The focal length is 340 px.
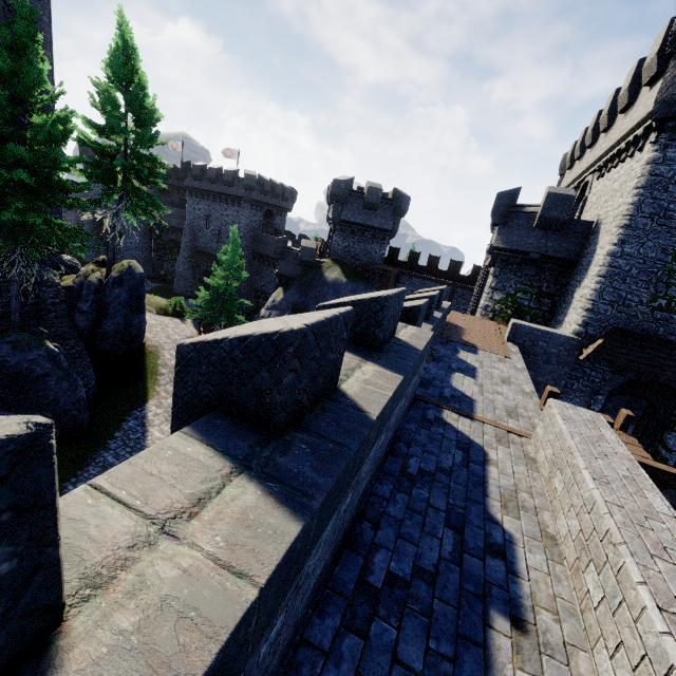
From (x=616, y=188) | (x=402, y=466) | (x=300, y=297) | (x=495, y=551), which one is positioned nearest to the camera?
(x=495, y=551)

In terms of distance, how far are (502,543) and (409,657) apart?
2.14 m

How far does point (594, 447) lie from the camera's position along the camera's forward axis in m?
5.39

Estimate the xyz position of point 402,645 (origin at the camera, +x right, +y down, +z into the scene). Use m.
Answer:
(0.60, 2.85, 3.13)

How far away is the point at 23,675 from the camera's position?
1.26 metres

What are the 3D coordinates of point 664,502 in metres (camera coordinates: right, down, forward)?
(4.19, 2.11, 4.33)

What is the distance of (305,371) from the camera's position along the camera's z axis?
10.0 feet

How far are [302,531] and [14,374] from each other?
19.2 meters

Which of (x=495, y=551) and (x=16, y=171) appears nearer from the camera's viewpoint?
(x=495, y=551)

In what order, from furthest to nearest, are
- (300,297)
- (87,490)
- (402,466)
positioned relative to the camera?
1. (300,297)
2. (402,466)
3. (87,490)

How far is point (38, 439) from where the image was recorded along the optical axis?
1.11 metres

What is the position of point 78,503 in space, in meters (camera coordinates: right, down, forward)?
(-1.50, 0.95, 1.95)

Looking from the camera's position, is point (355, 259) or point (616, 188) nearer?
point (616, 188)

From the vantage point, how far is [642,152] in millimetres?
14125

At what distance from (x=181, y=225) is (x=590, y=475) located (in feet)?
184

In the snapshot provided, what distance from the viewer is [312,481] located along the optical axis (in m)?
2.50

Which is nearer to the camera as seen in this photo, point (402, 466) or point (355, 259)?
point (402, 466)

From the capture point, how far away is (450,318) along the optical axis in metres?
19.0

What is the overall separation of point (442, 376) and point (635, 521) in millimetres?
6302

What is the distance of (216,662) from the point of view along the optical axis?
4.66 feet

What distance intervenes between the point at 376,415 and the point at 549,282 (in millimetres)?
20236

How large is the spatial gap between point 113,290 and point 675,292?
91.7 feet

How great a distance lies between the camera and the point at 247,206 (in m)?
42.5
